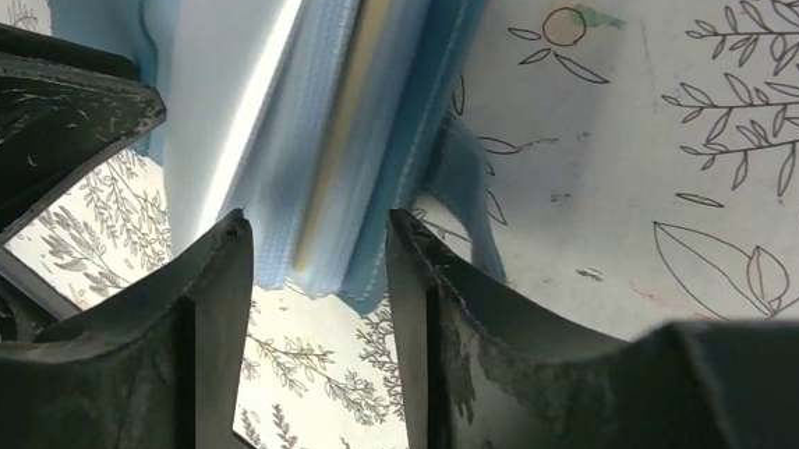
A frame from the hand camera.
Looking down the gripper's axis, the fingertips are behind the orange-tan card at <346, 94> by 1.5 centimetres.
